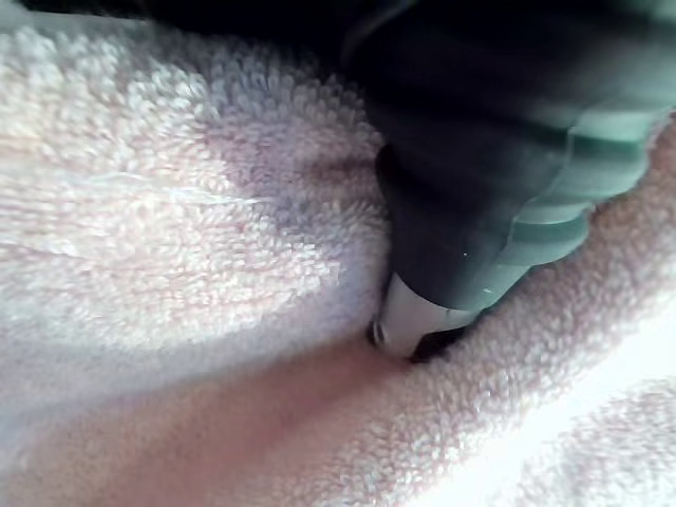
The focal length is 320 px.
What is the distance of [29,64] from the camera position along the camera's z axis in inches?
2.53

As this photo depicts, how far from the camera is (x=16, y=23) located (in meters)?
0.06

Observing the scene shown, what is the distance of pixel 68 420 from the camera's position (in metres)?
0.10

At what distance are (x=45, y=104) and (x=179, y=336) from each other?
0.06m

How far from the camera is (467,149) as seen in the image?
0.07 m

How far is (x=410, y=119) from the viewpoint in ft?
0.24

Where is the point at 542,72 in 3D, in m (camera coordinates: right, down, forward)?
(0.035, -0.034, 0.058)

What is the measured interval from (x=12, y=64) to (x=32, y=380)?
0.265 ft

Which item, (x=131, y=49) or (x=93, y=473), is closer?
(x=131, y=49)

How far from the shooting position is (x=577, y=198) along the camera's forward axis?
7.2 centimetres

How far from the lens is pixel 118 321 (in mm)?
81

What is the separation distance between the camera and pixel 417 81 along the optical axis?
0.07m

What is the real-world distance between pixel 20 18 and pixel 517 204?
109mm

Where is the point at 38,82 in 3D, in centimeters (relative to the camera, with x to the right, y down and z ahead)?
(-6.4, -3.7, 6.6)

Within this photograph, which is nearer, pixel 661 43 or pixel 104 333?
pixel 661 43

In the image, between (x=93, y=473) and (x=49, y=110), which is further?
(x=93, y=473)

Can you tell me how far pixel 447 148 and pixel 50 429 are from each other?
14.0 centimetres

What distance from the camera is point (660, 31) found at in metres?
0.06

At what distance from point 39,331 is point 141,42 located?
2.89 inches

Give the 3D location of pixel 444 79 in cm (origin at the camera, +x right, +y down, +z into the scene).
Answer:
(1.9, -3.7, 6.5)

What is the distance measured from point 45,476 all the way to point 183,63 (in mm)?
128
